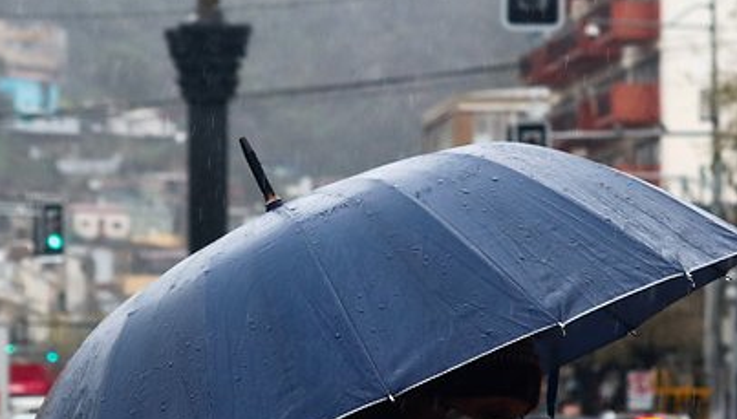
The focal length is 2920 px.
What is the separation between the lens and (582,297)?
4816 millimetres

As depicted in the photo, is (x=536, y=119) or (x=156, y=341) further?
(x=536, y=119)

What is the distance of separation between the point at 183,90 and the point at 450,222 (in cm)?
3042

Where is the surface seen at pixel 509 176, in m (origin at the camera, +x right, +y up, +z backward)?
(0.25, 0.06, -5.16)

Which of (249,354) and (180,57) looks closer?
(249,354)

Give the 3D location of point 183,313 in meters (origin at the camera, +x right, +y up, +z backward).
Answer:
(-0.31, -0.17, -4.87)

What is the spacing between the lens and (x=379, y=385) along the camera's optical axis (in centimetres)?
450

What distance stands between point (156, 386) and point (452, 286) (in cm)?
52

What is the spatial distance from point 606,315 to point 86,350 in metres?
1.15

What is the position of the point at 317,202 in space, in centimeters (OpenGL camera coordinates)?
(-9, 1, -498)

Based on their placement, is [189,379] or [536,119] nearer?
[189,379]

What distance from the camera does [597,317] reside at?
5.81 m

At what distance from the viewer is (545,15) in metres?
24.3

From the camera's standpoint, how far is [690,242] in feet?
17.0

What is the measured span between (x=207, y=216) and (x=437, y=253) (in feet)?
99.9

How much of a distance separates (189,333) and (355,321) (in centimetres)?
33

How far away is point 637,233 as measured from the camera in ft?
16.6

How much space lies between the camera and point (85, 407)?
494 centimetres

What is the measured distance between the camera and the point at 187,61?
3500 cm

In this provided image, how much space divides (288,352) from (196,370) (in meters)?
0.18

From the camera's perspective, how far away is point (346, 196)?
4954mm
